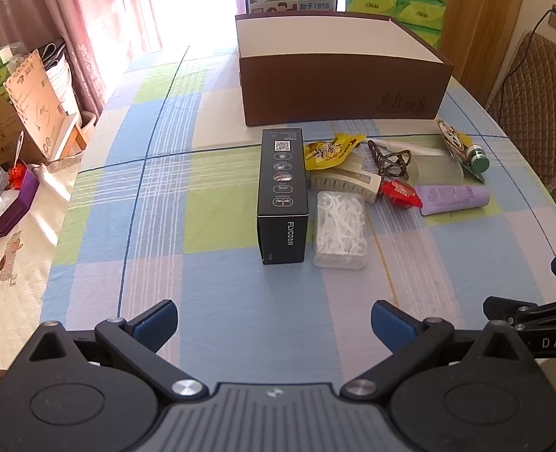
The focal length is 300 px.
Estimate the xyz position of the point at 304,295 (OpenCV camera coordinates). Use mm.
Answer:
(26, 69, 288)

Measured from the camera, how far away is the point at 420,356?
70 mm

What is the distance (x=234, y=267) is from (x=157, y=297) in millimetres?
88

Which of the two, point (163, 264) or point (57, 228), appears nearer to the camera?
point (163, 264)

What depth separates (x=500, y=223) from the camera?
334mm

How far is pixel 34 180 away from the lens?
748mm

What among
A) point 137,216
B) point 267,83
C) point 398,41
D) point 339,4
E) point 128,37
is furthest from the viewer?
point 128,37

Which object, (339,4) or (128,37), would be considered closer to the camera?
(339,4)

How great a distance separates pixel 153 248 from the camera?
32.1 centimetres

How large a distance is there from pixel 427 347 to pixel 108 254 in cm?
34.6

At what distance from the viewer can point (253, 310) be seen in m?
0.279

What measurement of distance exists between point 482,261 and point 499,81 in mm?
1010

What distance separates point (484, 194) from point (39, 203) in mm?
1107

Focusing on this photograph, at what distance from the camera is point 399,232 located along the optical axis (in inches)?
12.96

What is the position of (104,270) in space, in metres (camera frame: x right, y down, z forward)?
(-0.204, 0.051, 0.303)

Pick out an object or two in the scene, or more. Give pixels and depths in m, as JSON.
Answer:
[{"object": "black carton", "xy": [282, 191], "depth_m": 0.260}]

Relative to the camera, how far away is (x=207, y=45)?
64.4 cm

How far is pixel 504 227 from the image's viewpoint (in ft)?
1.083
